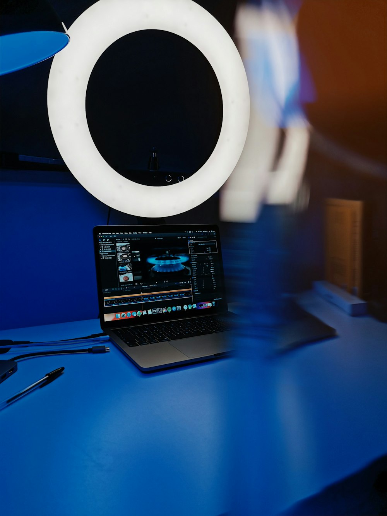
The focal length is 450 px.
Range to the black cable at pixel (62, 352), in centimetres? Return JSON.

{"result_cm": 91.2}

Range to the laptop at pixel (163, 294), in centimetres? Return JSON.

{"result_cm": 107.4}

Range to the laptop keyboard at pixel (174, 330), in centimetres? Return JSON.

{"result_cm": 94.7}

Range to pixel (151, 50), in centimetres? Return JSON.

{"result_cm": 110.2}

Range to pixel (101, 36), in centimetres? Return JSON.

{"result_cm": 96.8}

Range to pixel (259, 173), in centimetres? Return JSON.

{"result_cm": 41.1}

